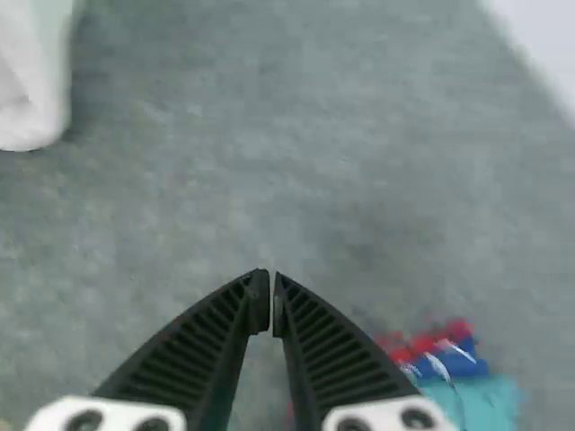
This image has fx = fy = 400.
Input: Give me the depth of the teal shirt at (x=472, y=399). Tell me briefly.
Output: The teal shirt at (x=472, y=399) has a depth from the camera of 31.3 cm.
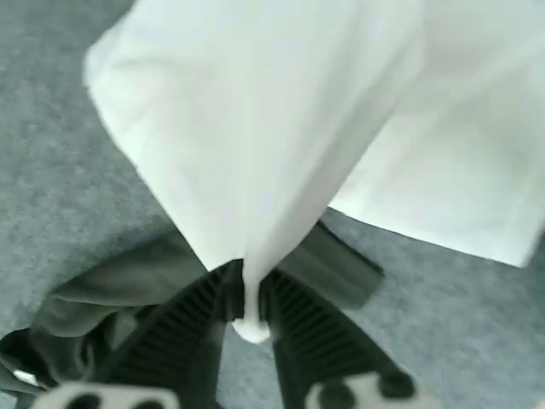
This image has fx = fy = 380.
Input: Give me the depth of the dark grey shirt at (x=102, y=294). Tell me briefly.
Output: The dark grey shirt at (x=102, y=294) has a depth from the camera of 24.3 cm.
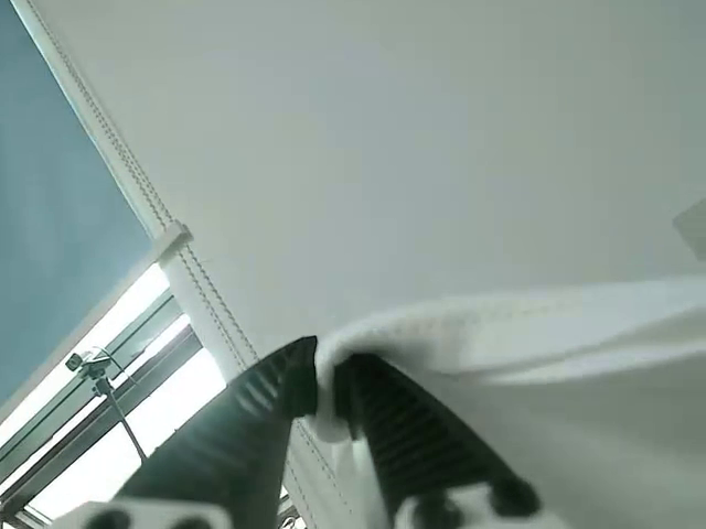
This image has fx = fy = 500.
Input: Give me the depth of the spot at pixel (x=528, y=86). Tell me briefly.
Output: The spot at pixel (x=528, y=86) has a depth from the camera of 64.1 cm.
